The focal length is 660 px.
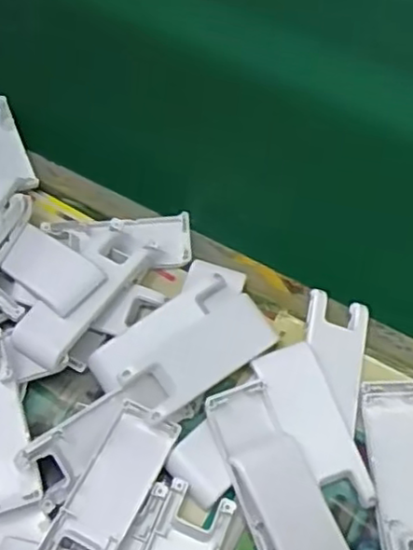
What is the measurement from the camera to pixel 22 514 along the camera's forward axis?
372 mm

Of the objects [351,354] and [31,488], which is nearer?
[31,488]

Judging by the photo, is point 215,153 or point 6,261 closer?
point 6,261

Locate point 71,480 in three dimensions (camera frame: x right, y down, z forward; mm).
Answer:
(-78, 119, 377)

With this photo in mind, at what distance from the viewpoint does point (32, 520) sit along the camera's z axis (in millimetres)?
372

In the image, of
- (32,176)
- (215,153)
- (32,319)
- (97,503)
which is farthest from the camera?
(215,153)

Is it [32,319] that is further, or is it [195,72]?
[195,72]

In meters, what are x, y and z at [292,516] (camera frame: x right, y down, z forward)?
(0.047, 0.134, 0.368)

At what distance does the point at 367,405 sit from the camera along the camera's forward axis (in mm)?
413

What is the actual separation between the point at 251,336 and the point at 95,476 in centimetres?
12.8

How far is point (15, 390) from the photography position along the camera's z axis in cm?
39.5

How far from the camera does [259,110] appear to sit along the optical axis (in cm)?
67.2

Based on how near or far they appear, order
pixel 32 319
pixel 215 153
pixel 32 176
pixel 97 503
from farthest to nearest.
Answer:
pixel 215 153 → pixel 32 176 → pixel 32 319 → pixel 97 503

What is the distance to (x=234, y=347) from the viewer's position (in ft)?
1.359

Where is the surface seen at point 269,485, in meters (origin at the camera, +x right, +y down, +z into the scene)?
(0.035, 0.118, 0.372)

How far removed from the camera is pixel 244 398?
0.397m

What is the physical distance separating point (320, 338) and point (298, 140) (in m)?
0.301

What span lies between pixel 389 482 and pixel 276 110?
40.3 centimetres

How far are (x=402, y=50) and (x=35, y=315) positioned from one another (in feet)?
1.573

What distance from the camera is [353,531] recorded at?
39.3 cm

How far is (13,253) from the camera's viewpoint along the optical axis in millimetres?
445

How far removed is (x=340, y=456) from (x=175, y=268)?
0.165 meters

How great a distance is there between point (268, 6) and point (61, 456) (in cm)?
51.4
